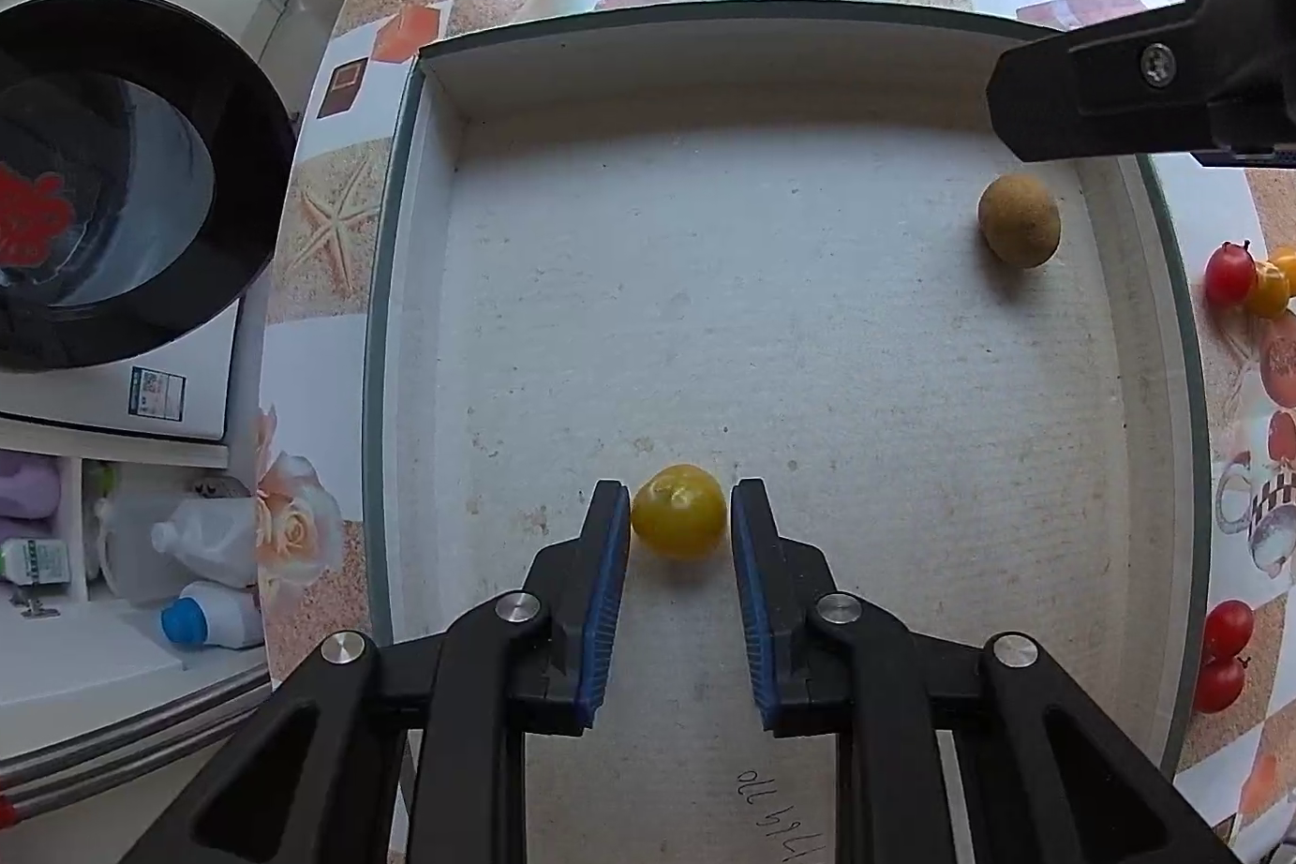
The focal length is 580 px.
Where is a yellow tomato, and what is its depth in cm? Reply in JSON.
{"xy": [677, 510], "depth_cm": 12.3}
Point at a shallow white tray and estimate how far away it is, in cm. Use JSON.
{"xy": [699, 239], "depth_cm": 15.5}
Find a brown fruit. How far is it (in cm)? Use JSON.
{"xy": [1016, 209], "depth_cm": 13.3}
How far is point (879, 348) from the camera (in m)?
0.146
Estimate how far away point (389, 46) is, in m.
0.182
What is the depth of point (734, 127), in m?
0.161
